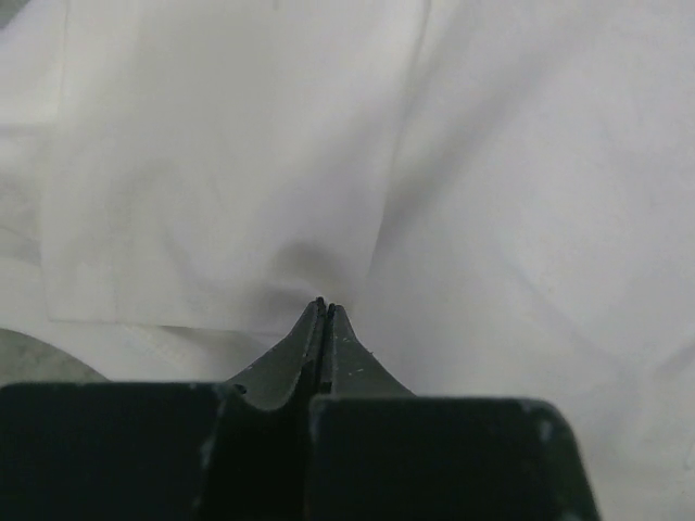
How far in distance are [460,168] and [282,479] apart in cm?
15.8

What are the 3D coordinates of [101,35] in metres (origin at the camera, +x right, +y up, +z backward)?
(-0.095, 0.089, -0.164)

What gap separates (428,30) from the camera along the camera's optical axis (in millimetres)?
181

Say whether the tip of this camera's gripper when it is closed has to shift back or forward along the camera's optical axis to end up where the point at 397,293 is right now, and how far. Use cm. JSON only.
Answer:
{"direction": "forward", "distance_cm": 3.9}

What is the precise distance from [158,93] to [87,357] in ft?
0.361

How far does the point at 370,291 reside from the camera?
0.186 m

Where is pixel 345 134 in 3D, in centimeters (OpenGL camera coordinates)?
(0.0, 5.4, -17.6)

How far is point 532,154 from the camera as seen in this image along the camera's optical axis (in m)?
0.191

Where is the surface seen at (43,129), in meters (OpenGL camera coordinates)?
(-0.117, 0.052, -0.162)

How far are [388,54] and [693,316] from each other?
0.192 m

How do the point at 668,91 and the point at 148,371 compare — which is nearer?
the point at 148,371

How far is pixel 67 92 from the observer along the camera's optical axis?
16.4cm

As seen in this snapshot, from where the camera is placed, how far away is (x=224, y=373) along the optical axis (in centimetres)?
17.6

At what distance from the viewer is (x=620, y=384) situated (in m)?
0.204

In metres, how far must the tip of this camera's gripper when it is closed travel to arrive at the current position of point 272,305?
0.036

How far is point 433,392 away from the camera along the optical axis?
0.633 ft

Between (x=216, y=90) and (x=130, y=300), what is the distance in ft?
0.302

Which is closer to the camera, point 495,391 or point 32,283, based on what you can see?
point 32,283

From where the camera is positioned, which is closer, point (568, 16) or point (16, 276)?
point (16, 276)

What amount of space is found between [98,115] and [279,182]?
0.247 ft

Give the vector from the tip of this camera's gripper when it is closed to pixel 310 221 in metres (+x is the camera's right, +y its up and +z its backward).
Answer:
(-0.009, 0.035, -0.027)

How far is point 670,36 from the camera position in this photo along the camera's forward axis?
194 millimetres

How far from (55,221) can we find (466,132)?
17.3 cm

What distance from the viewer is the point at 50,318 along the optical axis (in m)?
0.168

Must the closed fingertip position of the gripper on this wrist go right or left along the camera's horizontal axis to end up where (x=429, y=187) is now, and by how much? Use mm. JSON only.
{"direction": "right", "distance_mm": 42}
